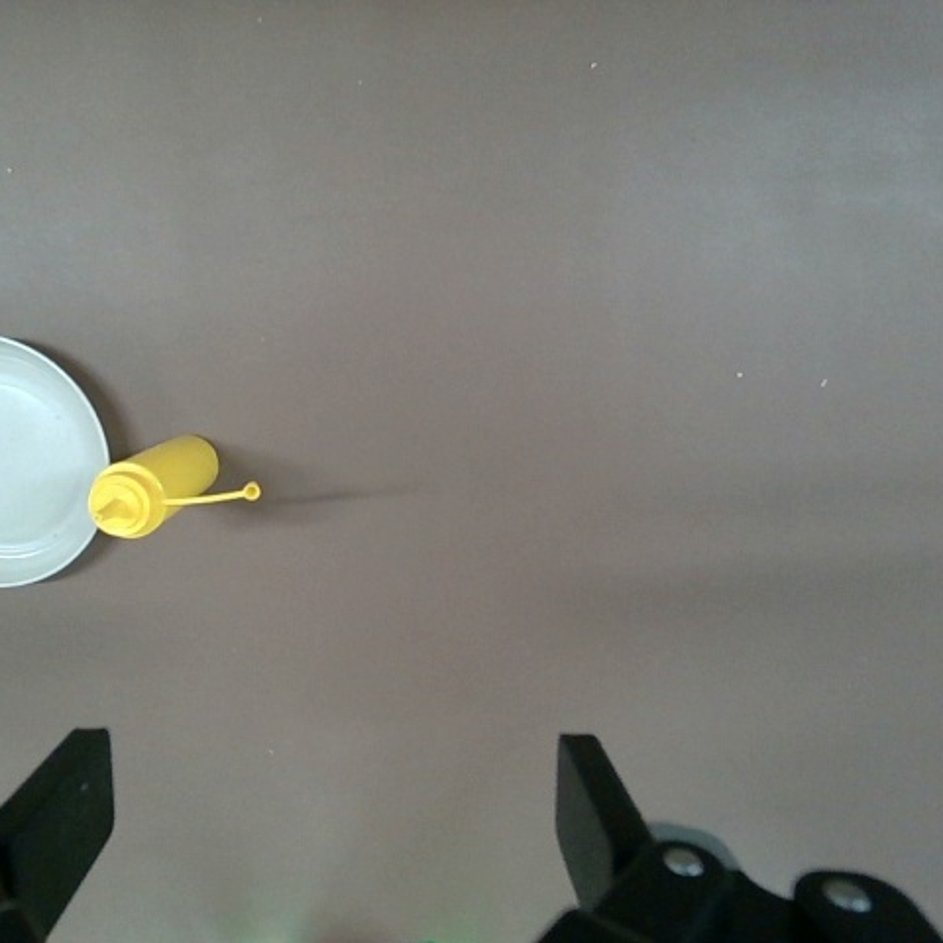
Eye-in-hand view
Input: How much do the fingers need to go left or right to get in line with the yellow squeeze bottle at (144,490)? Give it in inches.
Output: 5.3 left
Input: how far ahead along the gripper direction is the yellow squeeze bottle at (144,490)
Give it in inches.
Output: 11.6
